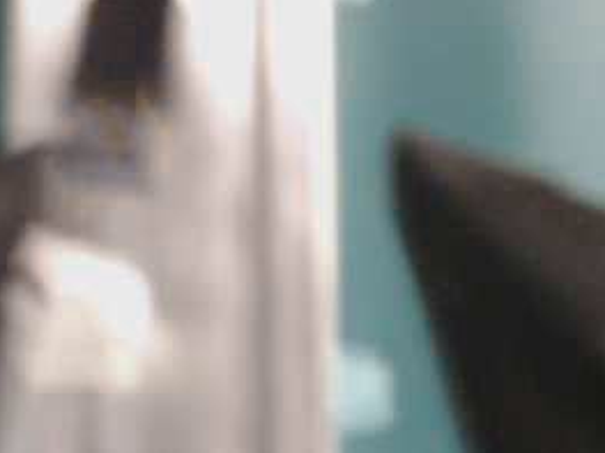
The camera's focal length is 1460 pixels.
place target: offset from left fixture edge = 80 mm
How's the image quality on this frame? It's very blurry, with no fine detail visible.
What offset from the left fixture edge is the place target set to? The place target is set to 80 mm from the left fixture edge.
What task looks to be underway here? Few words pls can't tell, view is too blurry
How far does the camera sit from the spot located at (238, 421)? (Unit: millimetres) About 262 mm
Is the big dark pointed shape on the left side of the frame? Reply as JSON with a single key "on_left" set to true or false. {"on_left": false}
